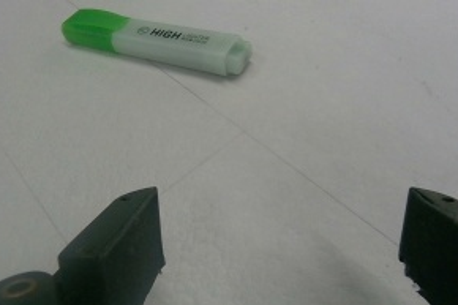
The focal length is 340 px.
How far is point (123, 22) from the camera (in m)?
0.205
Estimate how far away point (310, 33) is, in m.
0.210
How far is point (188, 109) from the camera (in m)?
0.181
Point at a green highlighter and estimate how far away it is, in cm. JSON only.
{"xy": [210, 51], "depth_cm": 18.4}
